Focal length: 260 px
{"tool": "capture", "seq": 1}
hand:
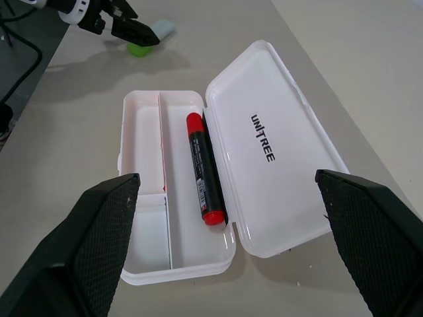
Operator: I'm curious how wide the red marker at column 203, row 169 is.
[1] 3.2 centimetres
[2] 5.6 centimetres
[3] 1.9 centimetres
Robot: [3] 1.9 centimetres
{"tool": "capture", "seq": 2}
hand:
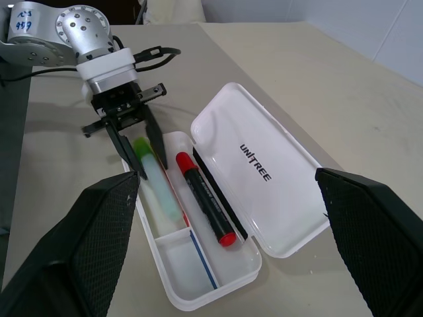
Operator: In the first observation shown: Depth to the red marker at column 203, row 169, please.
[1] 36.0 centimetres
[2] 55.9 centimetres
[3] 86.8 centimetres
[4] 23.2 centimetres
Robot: [4] 23.2 centimetres
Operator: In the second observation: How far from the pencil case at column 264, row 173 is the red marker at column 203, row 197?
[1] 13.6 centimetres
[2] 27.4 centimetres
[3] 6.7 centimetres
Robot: [3] 6.7 centimetres
